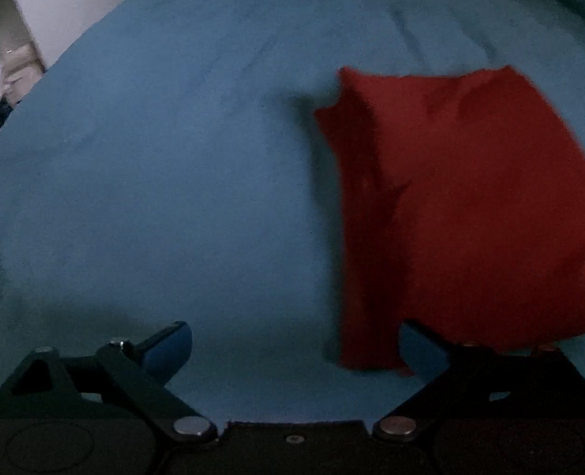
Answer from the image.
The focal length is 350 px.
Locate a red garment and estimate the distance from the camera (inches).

[462, 212], 8.3 inches

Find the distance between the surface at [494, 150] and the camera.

9.6 inches.

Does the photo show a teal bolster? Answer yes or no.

No.

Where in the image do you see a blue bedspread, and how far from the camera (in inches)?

[158, 155], 10.9 inches

